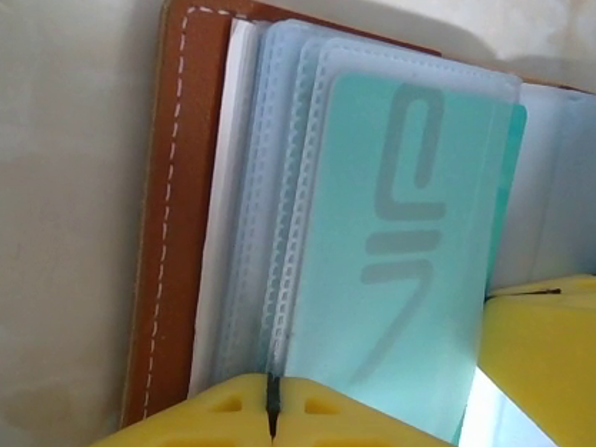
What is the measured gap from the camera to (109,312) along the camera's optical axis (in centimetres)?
8.5

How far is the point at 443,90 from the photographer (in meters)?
0.102

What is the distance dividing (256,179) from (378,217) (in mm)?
25

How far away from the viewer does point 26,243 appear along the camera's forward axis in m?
0.075

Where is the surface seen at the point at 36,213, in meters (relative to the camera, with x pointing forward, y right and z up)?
(0.075, -0.036, 0.001)

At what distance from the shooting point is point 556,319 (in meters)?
0.112

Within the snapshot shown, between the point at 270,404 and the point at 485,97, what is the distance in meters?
0.070

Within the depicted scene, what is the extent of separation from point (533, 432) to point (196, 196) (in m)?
0.123

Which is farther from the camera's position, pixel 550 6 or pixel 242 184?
pixel 550 6

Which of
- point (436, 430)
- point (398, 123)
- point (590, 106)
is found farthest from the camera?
point (590, 106)

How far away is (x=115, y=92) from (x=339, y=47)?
3.5 cm

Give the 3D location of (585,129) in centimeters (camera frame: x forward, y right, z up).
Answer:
(14.5, 7.3, 2.4)

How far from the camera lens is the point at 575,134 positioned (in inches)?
5.62

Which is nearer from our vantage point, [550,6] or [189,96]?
[189,96]

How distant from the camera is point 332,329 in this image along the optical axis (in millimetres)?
100

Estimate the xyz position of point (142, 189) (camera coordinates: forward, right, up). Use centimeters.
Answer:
(8.4, -2.4, 0.5)

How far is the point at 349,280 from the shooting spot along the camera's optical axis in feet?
0.325

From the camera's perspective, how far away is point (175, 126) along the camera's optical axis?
0.260 feet

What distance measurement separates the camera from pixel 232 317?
0.297 feet

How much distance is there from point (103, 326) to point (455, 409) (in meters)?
0.082

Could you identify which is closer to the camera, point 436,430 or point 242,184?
point 242,184

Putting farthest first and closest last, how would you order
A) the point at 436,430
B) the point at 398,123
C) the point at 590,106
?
1. the point at 590,106
2. the point at 436,430
3. the point at 398,123

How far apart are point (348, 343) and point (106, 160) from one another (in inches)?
2.09
